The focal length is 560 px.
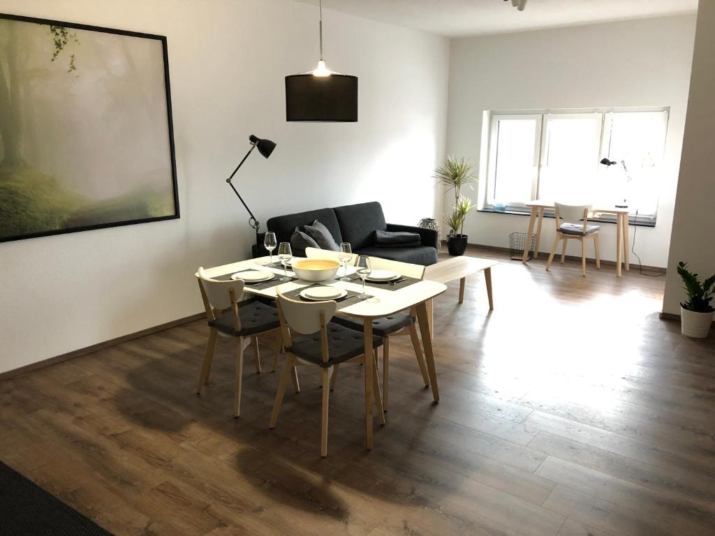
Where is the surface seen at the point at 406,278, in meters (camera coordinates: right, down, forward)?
(0.30, 0.06, 3.39)

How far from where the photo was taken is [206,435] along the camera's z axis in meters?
2.98

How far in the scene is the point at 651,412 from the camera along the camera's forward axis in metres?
3.21

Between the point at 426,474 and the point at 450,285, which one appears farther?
the point at 450,285

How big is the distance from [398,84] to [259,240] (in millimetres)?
3031

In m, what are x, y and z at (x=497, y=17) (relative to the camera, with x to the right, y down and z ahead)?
(1.52, -2.72, 6.08)

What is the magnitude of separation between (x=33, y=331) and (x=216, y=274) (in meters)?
1.37

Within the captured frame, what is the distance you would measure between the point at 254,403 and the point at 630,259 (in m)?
5.24

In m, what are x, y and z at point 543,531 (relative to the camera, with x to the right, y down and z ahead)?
(0.75, 1.06, 2.25)

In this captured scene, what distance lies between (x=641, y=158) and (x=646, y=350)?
3.27 m

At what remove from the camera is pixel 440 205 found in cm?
808

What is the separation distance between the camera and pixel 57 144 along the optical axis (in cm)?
369

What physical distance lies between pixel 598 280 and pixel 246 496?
493 centimetres

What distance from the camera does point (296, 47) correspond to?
210 inches

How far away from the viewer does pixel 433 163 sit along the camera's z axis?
7.75m

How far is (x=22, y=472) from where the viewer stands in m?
2.64

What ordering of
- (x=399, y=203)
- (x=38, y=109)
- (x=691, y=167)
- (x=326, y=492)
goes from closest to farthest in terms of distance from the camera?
1. (x=326, y=492)
2. (x=38, y=109)
3. (x=691, y=167)
4. (x=399, y=203)

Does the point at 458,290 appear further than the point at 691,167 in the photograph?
Yes

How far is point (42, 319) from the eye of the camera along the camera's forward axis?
3.77m

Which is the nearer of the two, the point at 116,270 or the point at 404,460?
the point at 404,460

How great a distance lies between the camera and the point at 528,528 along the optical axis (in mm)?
2268

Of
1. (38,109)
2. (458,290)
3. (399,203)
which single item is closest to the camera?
(38,109)

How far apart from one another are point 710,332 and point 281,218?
12.1 feet
